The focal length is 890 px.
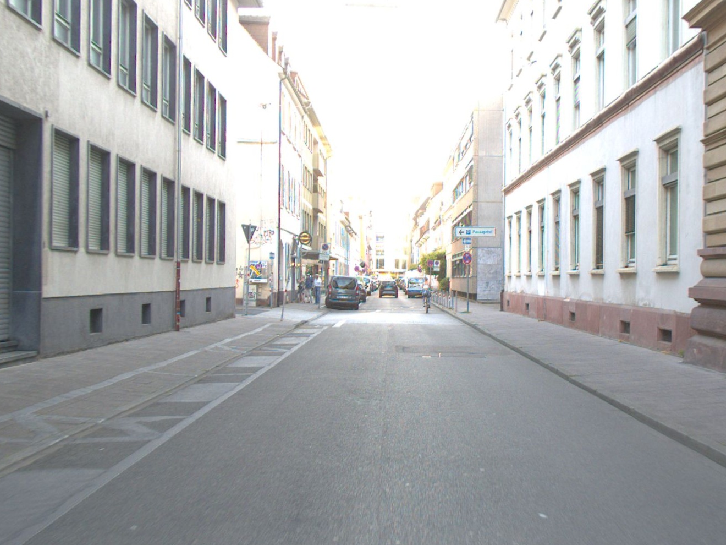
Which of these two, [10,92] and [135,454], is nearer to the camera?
[135,454]

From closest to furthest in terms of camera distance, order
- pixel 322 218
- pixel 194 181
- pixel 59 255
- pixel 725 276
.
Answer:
pixel 725 276, pixel 59 255, pixel 194 181, pixel 322 218

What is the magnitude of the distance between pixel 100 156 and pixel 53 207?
3207 millimetres

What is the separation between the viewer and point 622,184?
21.7 m

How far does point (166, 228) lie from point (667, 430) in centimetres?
1708

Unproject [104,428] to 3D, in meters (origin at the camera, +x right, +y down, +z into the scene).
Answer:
(-2.87, 1.65, 10.10)

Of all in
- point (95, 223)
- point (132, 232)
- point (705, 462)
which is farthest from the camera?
point (132, 232)

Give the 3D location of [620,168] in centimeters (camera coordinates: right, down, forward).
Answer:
(643, -247, 2183)

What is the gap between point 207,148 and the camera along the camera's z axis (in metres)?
28.2

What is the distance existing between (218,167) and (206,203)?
87.1 inches

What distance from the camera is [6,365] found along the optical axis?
13.9 meters

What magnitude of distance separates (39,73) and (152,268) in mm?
7654

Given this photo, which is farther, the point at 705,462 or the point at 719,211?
the point at 719,211

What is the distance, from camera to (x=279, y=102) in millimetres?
46048

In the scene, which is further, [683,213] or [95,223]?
[95,223]

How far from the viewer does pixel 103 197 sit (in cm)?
1887

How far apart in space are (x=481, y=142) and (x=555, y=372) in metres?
47.3

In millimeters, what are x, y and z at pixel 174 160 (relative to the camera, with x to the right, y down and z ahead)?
(-5029, -2853, 24207)

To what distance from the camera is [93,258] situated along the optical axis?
1785 cm

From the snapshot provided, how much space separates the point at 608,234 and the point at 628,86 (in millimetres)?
3731

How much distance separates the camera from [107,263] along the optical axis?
61.3 ft

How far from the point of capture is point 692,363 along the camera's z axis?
15.1 meters

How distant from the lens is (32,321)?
1517 centimetres
